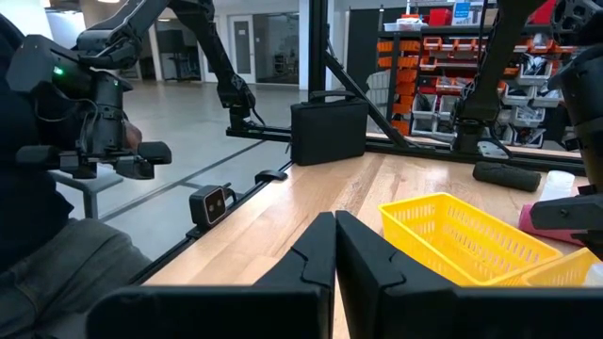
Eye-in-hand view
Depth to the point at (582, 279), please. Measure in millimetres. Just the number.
300

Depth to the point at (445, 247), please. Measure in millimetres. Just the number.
430

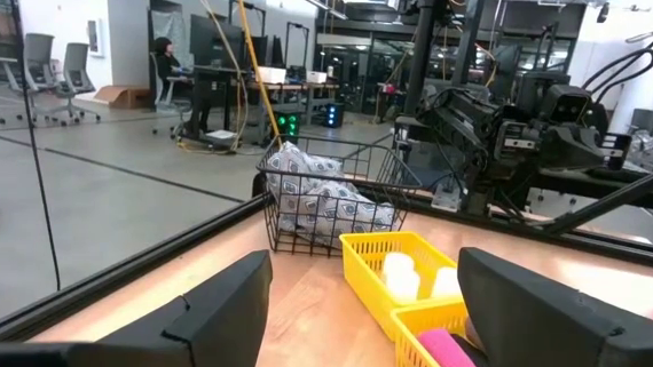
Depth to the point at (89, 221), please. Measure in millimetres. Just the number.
2302

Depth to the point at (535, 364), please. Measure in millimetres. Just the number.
71

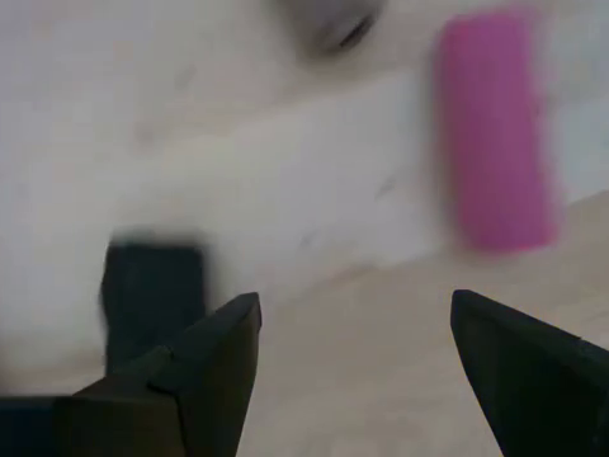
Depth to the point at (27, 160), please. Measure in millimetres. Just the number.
211

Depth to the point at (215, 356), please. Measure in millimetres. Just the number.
73

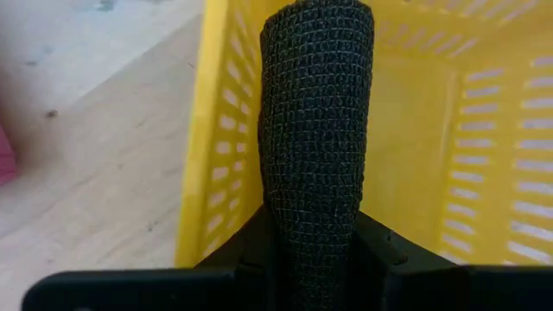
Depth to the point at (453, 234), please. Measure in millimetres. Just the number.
127

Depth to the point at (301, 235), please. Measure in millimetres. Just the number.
77

